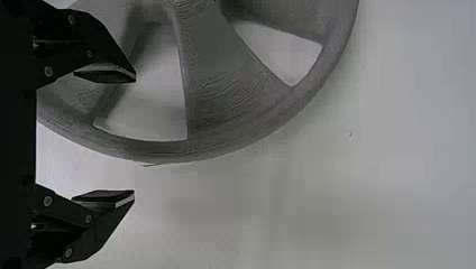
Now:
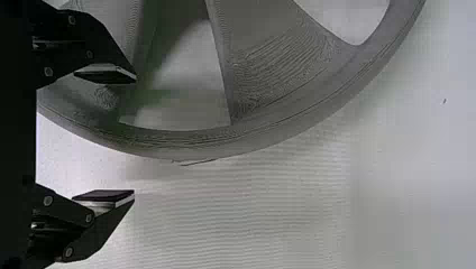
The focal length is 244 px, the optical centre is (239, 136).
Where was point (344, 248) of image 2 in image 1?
[262, 236]
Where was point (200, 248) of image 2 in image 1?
[151, 229]
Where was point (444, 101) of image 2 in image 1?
[350, 133]
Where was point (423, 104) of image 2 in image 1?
[336, 134]
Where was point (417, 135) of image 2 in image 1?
[327, 156]
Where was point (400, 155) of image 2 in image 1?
[313, 171]
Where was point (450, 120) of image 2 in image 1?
[352, 148]
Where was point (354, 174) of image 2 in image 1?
[277, 182]
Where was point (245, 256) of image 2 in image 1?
[186, 238]
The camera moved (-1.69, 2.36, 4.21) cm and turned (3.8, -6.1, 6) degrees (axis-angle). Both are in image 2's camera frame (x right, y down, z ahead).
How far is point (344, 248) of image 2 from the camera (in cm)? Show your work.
Same point in image 1: (262, 236)
Lens distortion: small
Corrected for the turn = (262, 236) rotated by (-3.8, 6.1, -6) degrees = (301, 253)
Shift in x = 301 - 344 = -43 px
Pixels from centre = 301 - 239 = 62 px
Depth = (focal length * move right - pixels from centre * move ahead) / shift = (244 * (-1.69) - 62 * 4.21) / (-43) = (-412.36 - 261.02) / (-43) = -673.38 / (-43) = 15.7 cm
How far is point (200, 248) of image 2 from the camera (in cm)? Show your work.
Same point in image 1: (151, 229)
Lens distortion: small
Corrected for the turn = (151, 229) rotated by (-3.8, 6.1, -6) degrees = (188, 252)
Shift in x = 188 - 200 = -12 px
Pixels from centre = 188 - 239 = -51 px
Depth = (focal length * move right - pixels from centre * move ahead) / shift = (244 * (-1.69) - (-51) * 4.21) / (-12) = (-412.36 - (-214.71)) / (-12) = -197.65 / (-12) = 16.5 cm
